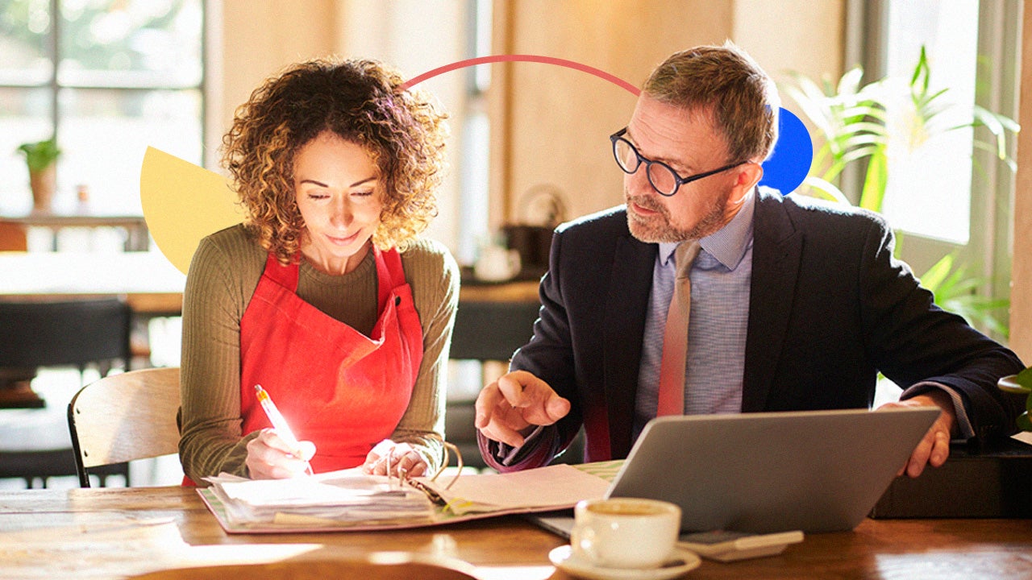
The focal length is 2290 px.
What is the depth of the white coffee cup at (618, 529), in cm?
258.9
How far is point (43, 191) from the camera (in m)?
9.35
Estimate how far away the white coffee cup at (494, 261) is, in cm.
541.1
